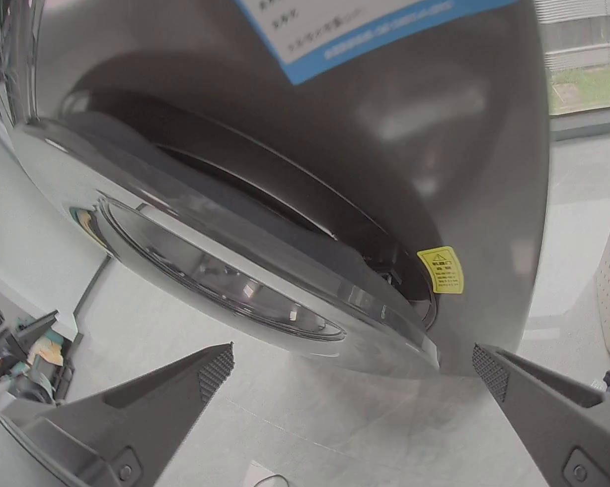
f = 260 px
What's the z-distance of the surface at <468, 395> from the camera? Tell me briefly.
From where the picture was taken, the surface at <468, 395> is about 0.422 m away.

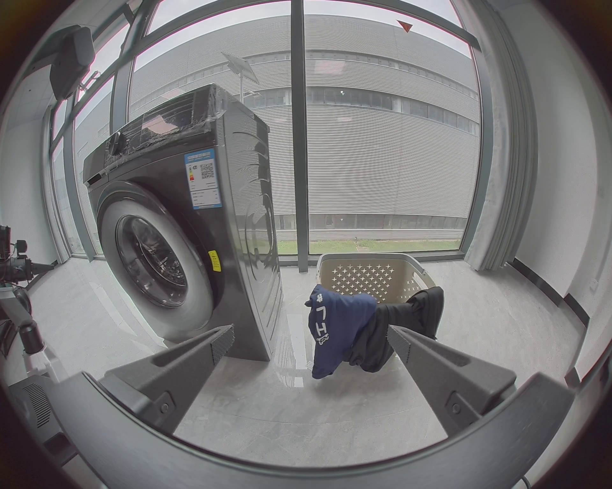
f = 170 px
What's the z-distance of the blue garment @ <335, 328> from the camera? Tell me briefly.
From where the picture was taken, the blue garment @ <335, 328> is about 0.403 m away.

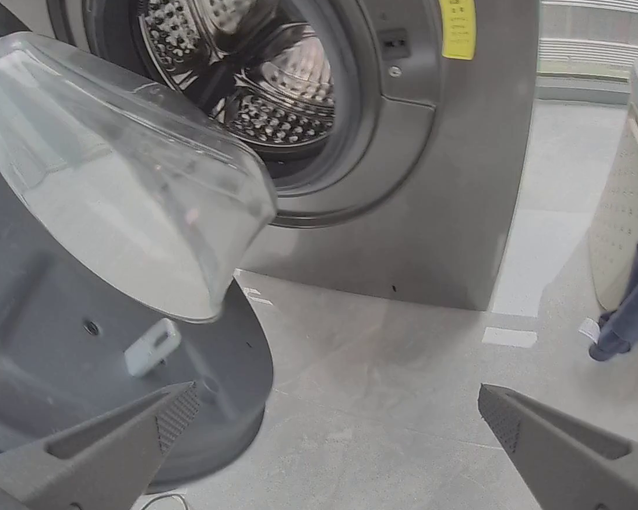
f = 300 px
What's the z-distance of the floor @ <398, 338> from the camera? Tell me briefly.
From where the picture was taken, the floor @ <398, 338> is about 0.537 m away.

